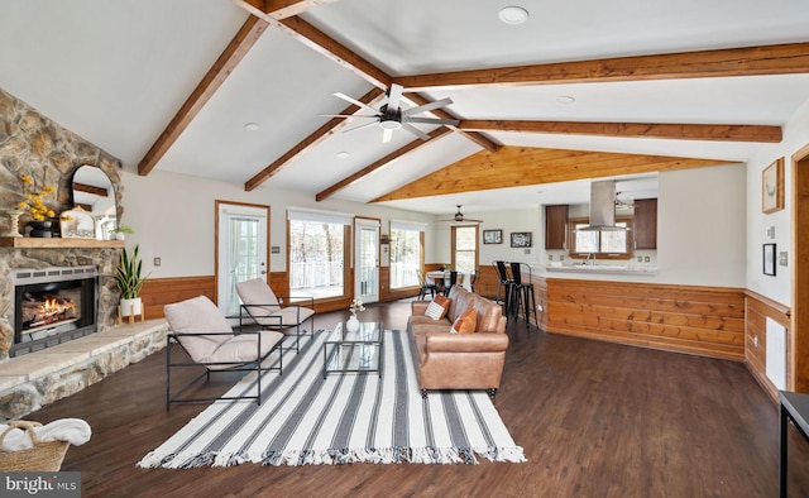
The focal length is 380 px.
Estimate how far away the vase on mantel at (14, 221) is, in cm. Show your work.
Opposite edges: (15, 209), (14, 236)
True size ≈ 22.3 cm
Size in pixels = sqrt((15 - 14)^2 + (236 - 209)^2) = 27 px
Distance from the camera = focal length * true size / size in pixels = 380 * 22.3 / 27 = 313.9 cm
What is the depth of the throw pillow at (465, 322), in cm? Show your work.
Opposite edges: (451, 326), (476, 326)
True size ≈ 22.7 cm
Size in pixels = 476 - 451 = 25 px
Distance from the camera = focal length * true size / size in pixels = 380 * 22.7 / 25 = 345.0 cm
